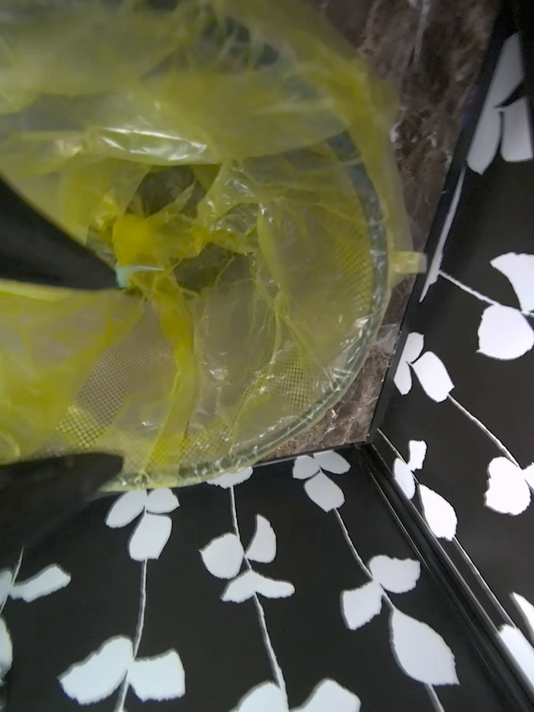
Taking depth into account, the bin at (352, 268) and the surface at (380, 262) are 2.3 centimeters apart.
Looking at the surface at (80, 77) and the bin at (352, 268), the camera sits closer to the surface at (80, 77).
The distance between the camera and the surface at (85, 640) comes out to 48.2 centimeters.
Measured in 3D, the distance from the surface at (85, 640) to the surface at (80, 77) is 70.9 centimeters.
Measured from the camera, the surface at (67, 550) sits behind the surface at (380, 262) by 43.4 centimeters.
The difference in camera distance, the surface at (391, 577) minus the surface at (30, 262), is 46.3 centimeters.
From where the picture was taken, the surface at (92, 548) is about 59.2 centimeters away.
